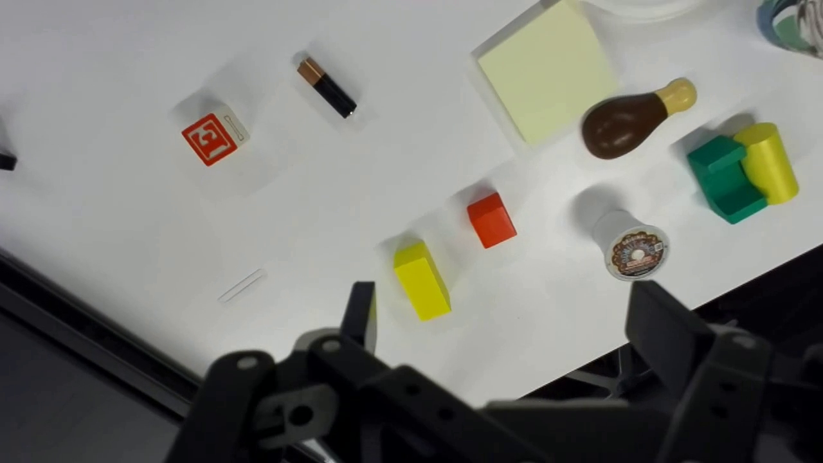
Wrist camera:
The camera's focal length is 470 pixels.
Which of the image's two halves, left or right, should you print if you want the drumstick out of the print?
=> left
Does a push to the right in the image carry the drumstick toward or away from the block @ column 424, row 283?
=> away from
